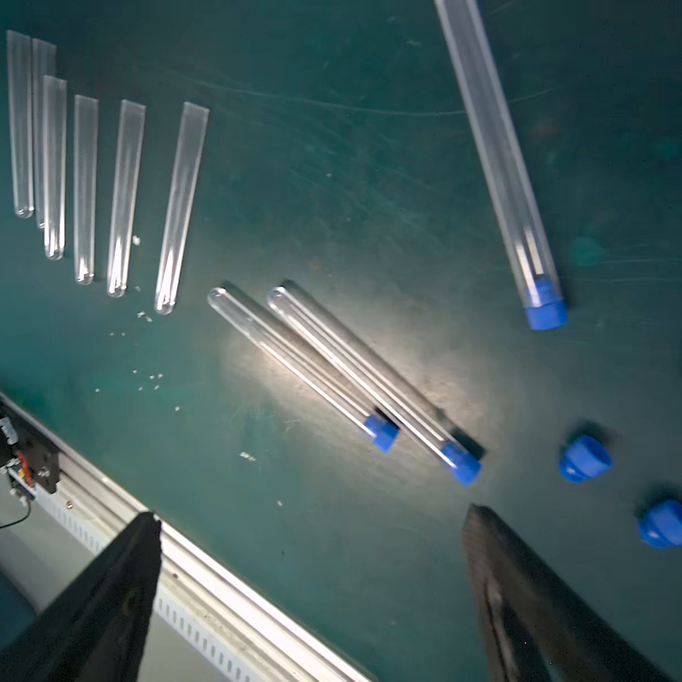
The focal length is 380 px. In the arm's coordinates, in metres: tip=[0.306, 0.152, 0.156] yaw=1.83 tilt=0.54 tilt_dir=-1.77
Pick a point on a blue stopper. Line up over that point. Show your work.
Blue stopper: at (586, 460)
Spot straight below the gripper: (428, 357)
Offset right in the image ≈ 0.077 m
Offset up in the image ≈ -0.032 m
Image right, in the arm's axes = (cos(yaw), sin(yaw)) = (cos(1.83), sin(1.83)) = (-0.256, 0.967)
Image up, in the arm's axes = (-sin(yaw), cos(yaw)) = (-0.967, -0.256)
Move = offset right * image right + offset up * image up = 0.077 * (-0.256, 0.967) + (-0.032) * (-0.967, -0.256) = (0.011, 0.083) m
New position = tip + move = (0.306, 0.152) + (0.011, 0.083) = (0.317, 0.235) m
Distance to move = sqrt(0.011^2 + 0.083^2) = 0.084 m
Lined up to begin with (within 0.02 m)? 0.084 >= 0.02, so no
